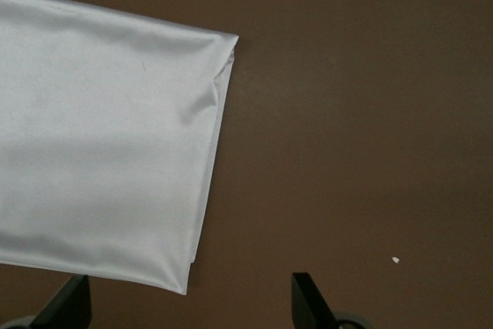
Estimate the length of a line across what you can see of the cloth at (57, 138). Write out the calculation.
Actual span ≈ 34.6 cm
Edges: (34, 267), (83, 4)
Span in pixels = √((83 − 34)² + (267 − 4)²) = 268 px
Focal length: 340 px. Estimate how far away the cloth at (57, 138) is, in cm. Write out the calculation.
Depth = focal length × actual span ÷ span in pixels = 340 × 34.6 ÷ 268 = 43.9 cm
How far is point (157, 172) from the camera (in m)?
0.452
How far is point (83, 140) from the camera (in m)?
0.442
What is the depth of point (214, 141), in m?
0.457
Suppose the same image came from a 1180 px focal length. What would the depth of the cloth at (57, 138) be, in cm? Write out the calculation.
Depth = focal length × actual span ÷ span in pixels = 1180 × 34.6 ÷ 268 = 152.3 cm
